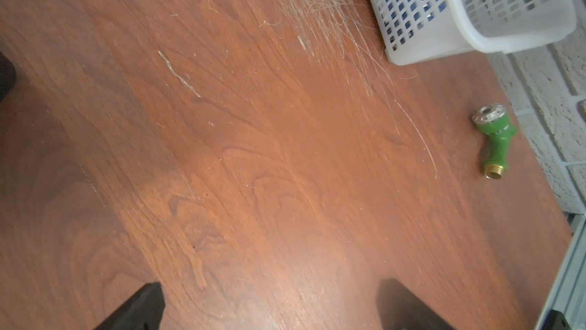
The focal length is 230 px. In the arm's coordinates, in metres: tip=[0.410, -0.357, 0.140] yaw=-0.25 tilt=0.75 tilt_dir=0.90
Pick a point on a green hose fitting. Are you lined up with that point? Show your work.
Green hose fitting: pixel (493, 138)
Where the gripper would land if lowered straight down: (226, 242)
Error right in the image ≈ 0.404 m
Error up in the image ≈ 0.122 m
Image right, in the arm's axes = (cos(yaw), sin(yaw)) = (cos(-0.25), sin(-0.25)) = (0.969, -0.247)
Image up, in the arm's axes = (-sin(yaw), cos(yaw)) = (0.247, 0.969)
Move = error right · image right + error up · image up = 0.404 · (0.969, -0.247) + 0.122 · (0.247, 0.969) = (0.422, 0.018) m
New position = tip + move = (0.410, -0.357) + (0.422, 0.018) = (0.832, -0.339) m
Length of the move = √(0.422² + 0.018²) = 0.422 m
Lined up (within 0.02 m)? 0.422 ≥ 0.02, so no
